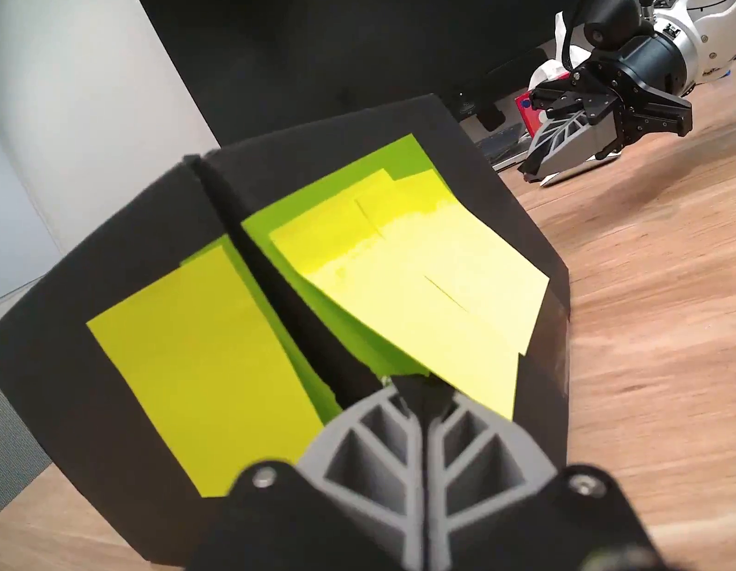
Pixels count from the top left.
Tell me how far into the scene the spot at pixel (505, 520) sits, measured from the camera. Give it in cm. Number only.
6.6
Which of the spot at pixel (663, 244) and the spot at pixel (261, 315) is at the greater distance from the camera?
spot at pixel (663, 244)
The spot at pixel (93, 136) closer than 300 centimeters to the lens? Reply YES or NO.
YES.
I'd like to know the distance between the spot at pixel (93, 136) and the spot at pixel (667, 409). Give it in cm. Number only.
229.3
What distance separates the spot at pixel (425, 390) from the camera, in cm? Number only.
11.0
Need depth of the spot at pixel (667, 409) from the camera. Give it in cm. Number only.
15.6
